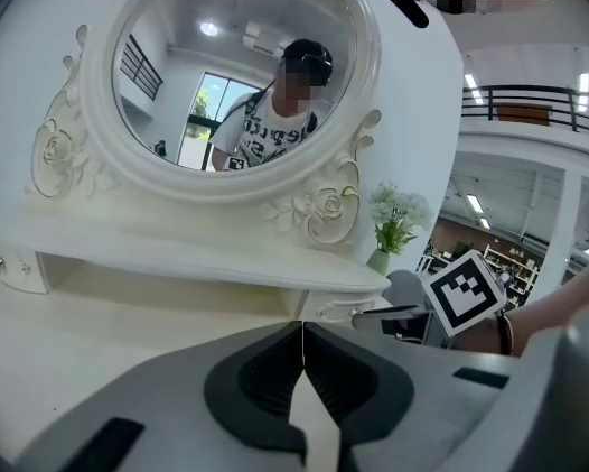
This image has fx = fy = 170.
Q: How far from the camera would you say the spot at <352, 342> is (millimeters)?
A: 73mm.
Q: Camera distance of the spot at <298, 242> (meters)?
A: 0.333m.
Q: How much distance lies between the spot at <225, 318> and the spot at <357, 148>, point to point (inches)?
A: 15.2in.
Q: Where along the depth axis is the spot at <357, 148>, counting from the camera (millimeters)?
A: 305mm.
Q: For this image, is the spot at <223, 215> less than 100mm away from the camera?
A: No.
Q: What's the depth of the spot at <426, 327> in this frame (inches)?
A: 5.8in.
